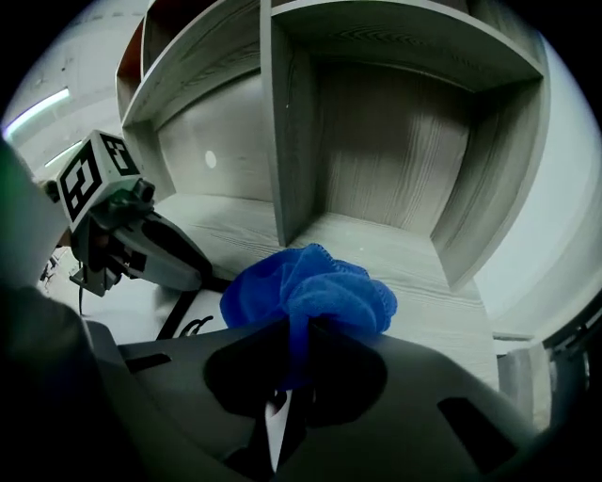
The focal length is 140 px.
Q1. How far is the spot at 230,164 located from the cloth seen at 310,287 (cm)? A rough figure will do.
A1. 36 centimetres.

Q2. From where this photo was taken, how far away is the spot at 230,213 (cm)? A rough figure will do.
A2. 30 centimetres.

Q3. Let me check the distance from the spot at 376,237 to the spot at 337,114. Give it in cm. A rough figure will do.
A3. 21 centimetres.

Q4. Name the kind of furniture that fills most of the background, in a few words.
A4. A wooden shelving unit

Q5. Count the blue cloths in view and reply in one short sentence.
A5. There is one blue cloth.

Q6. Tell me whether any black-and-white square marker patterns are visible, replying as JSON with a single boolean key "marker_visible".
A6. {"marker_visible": true}

